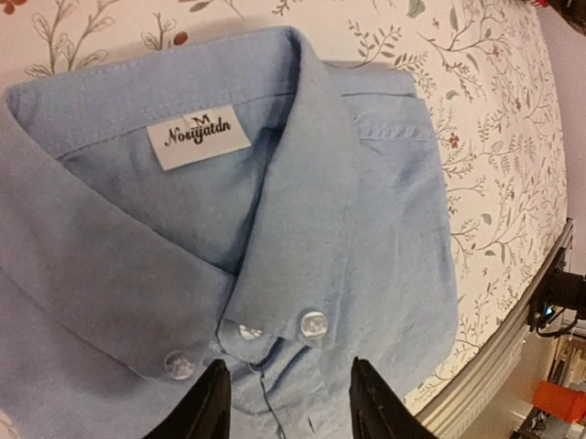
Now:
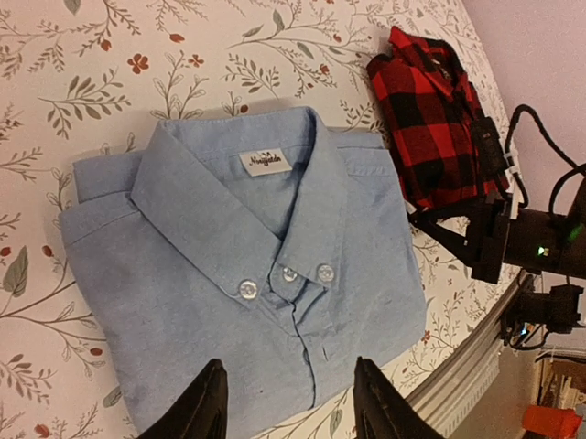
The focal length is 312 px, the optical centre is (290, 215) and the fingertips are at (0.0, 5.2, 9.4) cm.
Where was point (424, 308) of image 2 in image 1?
[455, 325]
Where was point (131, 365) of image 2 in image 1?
out of view
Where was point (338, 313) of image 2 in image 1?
[334, 367]
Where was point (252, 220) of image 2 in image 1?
[171, 253]
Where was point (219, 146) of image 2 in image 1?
[110, 116]
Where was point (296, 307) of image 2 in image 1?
[265, 373]
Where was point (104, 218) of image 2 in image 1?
out of view
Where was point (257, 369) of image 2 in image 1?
out of view
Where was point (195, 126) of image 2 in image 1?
[69, 84]
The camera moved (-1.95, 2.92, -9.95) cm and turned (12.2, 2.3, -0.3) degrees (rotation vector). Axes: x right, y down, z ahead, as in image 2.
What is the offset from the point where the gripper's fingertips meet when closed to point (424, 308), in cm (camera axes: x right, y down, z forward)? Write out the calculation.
In image 1: (455, 325)
Lens distortion: significant, but it mostly cancels in the depth
Corrected for the turn = (455, 325) rotated by (-12.2, -2.3, 0.3) degrees = (455, 405)
Shift in y = 405 - 308 = 97 px
Pixels from centre = 405 - 215 = 190 px
Depth = (focal length × move down - pixels from centre × move ahead) / shift = (312 × 2.92 - 190 × (-9.95)) / 97 = (911.04 - (-1890.5)) / 97 = 2801.54 / 97 = 28.9 cm
Right of the camera ≈ 13.7 cm
Down from the camera ≈ 9.5 cm
Offset = (right, down, depth) - fingertips = (13.7, 9.5, 28.9) - (0.0, 5.2, 9.4) = (13.7, 4.3, 19.5) cm
Would closing now pinch that exact spot? no
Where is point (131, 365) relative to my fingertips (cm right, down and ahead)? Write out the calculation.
In image 1: out of view, so can't triangulate
Estimated depth ≈ 15.0 cm
Right of the camera ≈ -9.1 cm
Down from the camera ≈ 8.6 cm
Offset = (right, down, depth) - fingertips = (-9.1, 8.6, 15.0) - (0.0, 5.2, 9.4) = (-9.1, 3.4, 5.6) cm
Would closing now pinch that exact spot? no
